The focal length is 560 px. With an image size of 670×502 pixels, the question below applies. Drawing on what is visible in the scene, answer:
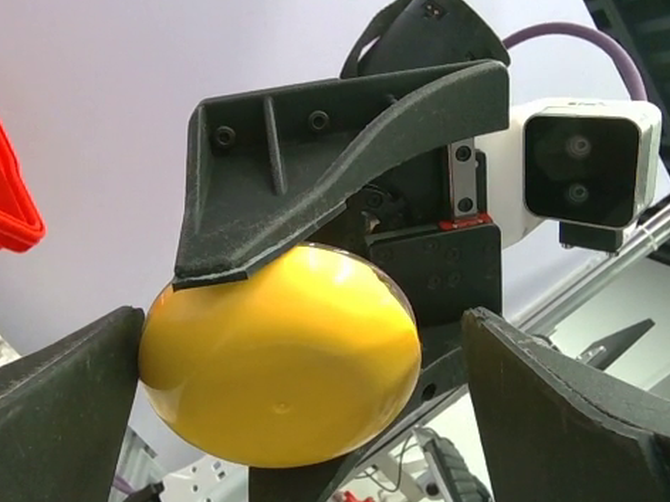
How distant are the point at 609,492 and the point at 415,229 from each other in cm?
14.8

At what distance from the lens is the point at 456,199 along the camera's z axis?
8.15 inches

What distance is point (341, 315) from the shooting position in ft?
0.40

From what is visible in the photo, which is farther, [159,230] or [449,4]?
[159,230]

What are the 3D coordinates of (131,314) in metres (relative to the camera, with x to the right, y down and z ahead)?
(-0.051, 0.016, 0.139)

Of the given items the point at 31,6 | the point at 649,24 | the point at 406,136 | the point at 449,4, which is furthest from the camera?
the point at 649,24

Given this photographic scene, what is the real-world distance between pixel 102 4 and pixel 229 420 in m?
0.74

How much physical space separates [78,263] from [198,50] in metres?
0.34

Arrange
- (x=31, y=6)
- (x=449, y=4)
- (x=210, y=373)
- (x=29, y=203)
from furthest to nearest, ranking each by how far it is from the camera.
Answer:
1. (x=31, y=6)
2. (x=29, y=203)
3. (x=449, y=4)
4. (x=210, y=373)

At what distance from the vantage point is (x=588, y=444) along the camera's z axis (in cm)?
7.7

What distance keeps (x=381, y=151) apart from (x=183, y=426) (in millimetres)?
88

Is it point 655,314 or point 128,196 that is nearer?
point 128,196

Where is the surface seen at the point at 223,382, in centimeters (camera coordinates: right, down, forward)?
(-2.5, 3.0, 12.6)

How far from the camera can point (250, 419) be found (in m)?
0.13

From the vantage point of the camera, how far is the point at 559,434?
0.09 meters

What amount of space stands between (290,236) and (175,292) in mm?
30

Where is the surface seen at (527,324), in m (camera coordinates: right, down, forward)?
(0.306, 0.116, 0.888)

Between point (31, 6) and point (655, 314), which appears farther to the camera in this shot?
point (655, 314)

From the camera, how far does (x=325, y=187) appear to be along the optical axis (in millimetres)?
136

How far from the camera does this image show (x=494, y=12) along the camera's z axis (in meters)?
0.82

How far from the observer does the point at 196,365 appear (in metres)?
0.12

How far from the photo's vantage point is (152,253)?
2.630 feet

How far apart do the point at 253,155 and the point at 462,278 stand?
0.313 ft
